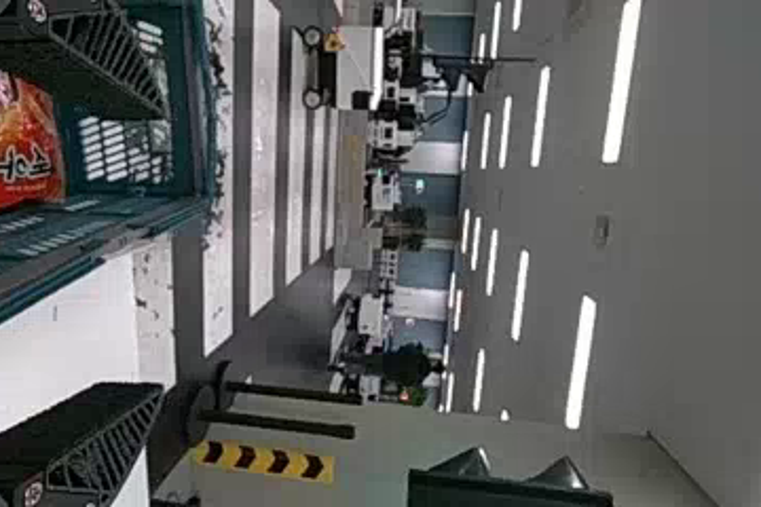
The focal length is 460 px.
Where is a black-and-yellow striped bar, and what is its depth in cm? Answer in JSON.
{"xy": [294, 465], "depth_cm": 245.9}
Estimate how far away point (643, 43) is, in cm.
335.5
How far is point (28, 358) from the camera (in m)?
0.45
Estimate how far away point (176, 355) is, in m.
2.29
